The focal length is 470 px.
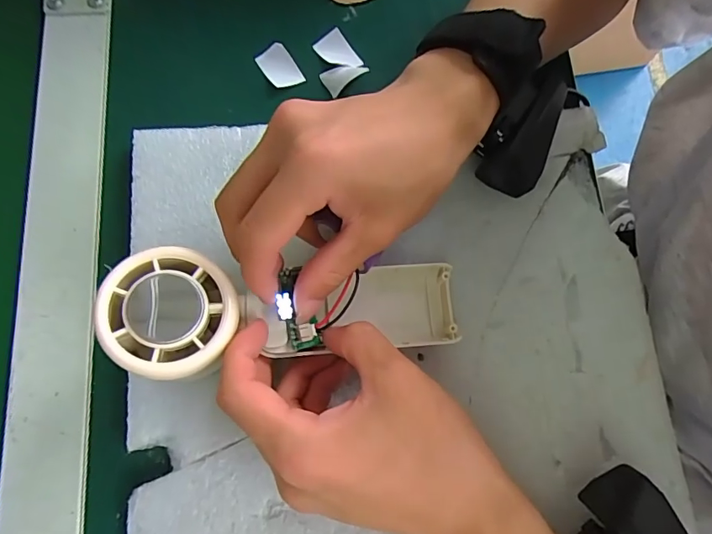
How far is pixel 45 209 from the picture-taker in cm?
28.4

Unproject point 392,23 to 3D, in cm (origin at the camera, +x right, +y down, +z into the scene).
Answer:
(2.5, -16.3, 31.8)

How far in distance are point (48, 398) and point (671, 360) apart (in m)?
0.347

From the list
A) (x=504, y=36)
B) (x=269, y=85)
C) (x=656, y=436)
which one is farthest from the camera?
(x=269, y=85)

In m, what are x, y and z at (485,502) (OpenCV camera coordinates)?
(0.049, 0.089, 0.175)

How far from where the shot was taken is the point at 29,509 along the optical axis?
0.791ft

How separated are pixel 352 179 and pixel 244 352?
0.283ft

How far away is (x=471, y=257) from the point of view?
272mm

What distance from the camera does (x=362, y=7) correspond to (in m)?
0.320

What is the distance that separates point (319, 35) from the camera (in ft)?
1.020

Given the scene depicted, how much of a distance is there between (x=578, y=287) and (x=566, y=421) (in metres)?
0.074

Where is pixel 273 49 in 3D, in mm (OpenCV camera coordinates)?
(-52, -138, 307)

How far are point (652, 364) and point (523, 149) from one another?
138 mm

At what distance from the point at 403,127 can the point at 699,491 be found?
0.350m

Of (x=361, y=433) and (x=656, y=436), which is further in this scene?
(x=656, y=436)

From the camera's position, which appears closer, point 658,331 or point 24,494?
point 24,494

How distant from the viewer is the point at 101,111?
11.81 inches

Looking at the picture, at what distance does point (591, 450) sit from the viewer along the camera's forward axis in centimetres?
24.1

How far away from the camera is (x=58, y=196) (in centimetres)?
28.7

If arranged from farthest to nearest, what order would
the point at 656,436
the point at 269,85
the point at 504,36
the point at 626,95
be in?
1. the point at 626,95
2. the point at 269,85
3. the point at 656,436
4. the point at 504,36

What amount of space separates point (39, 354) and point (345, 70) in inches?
9.34

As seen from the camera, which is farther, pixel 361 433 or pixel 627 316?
pixel 627 316

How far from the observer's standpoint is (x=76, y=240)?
0.279 metres
